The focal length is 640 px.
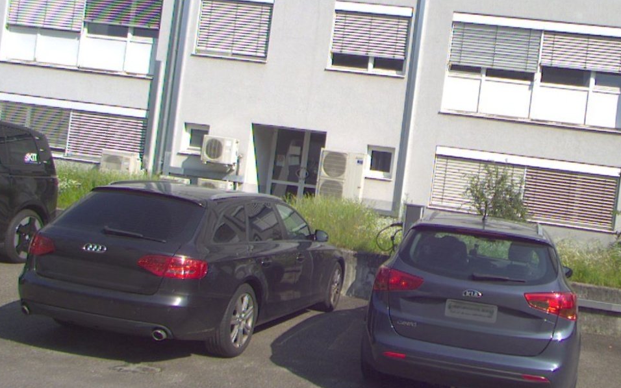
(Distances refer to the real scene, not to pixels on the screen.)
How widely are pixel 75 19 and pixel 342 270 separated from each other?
39.5 feet

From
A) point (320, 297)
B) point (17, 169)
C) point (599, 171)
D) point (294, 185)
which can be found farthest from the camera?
point (294, 185)

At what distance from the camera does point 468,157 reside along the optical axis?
14714 mm

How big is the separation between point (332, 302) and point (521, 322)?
416cm

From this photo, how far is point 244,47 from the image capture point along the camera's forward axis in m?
16.3

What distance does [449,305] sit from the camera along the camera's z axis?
15.1 feet

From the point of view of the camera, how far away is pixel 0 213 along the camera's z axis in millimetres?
8986

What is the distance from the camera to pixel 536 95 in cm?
1444

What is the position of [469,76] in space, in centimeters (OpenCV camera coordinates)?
(380, -269, 1487)

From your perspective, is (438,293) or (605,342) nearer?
(438,293)

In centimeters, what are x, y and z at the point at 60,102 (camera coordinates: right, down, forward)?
(-627, -223, 1748)

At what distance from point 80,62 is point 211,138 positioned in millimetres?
4339

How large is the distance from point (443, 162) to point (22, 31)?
1146 cm

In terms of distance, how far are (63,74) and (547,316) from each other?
1574cm

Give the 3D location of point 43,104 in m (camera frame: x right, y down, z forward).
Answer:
(-6.69, -2.19, 17.62)

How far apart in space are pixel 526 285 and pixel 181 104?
43.7ft

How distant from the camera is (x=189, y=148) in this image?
16.6m

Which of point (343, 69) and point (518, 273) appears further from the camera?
point (343, 69)

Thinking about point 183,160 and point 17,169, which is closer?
point 17,169

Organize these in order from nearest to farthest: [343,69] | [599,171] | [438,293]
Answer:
[438,293], [599,171], [343,69]

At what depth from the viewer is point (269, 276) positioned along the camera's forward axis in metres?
6.18

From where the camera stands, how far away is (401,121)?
15113mm

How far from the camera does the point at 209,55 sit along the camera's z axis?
16.6 metres
